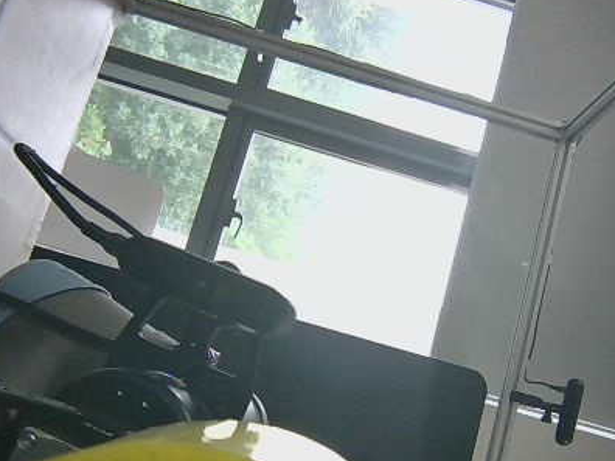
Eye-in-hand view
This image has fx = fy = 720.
Input: The point at (225,168) — depth, in metres? Leave out the unit.
Output: 2.90
Input: The point at (229,190) — depth, in metres? Leave out the unit.
Output: 2.89
Input: The point at (14,106) — depth, in metres? Leave out the unit.
Output: 1.14
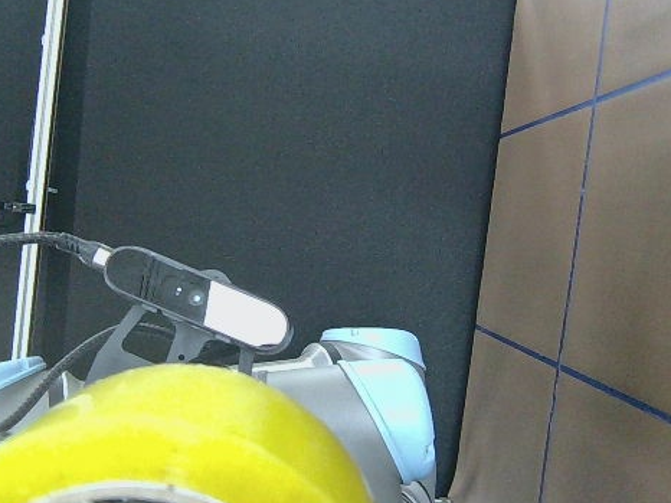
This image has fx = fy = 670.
Input: The point at (483,435) — depth, in metres? Leave out the unit.
Output: 1.30
Input: The point at (572,216) — depth, in metres? Leave out the unit.
Output: 1.04
Input: The point at (138,172) — depth, in metres? Leave out the unit.
Output: 1.37
